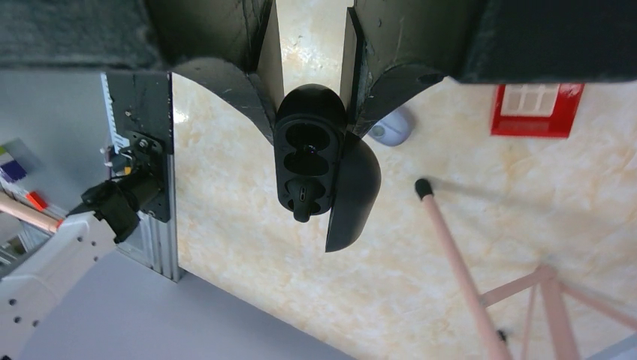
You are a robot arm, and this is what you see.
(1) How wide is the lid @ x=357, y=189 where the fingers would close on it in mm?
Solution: Maybe 14 mm.
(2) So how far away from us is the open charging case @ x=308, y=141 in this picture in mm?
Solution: The camera is 108 mm from the open charging case @ x=308, y=141.
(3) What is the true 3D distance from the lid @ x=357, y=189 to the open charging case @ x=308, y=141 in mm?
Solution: Approximately 23 mm.
